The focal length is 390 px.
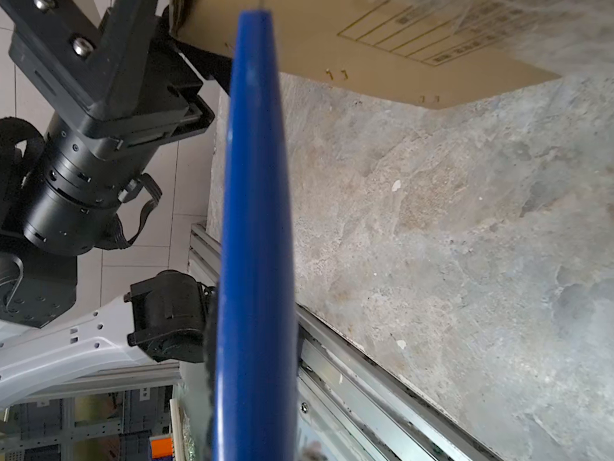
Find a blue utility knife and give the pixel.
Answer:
(255, 248)

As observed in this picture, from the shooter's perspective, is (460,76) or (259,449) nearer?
(259,449)

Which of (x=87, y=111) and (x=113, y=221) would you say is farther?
(x=113, y=221)

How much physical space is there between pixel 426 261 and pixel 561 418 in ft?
0.36

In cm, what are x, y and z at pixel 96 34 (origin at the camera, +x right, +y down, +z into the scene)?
(-8.3, -7.1, 14.7)

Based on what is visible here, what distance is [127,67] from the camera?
0.14m

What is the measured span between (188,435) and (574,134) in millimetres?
690

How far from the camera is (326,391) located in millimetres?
371

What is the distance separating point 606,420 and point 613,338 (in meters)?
0.04

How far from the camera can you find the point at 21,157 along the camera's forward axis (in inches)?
8.36

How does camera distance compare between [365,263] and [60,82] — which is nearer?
[60,82]

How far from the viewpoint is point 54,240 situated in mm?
232

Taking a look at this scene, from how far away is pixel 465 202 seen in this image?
0.27 m

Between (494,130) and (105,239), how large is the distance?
262 millimetres

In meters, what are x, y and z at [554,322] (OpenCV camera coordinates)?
(0.123, 0.045, 0.221)

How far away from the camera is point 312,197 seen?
40.6 centimetres

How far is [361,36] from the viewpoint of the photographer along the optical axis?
0.17 meters

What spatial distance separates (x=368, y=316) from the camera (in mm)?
331
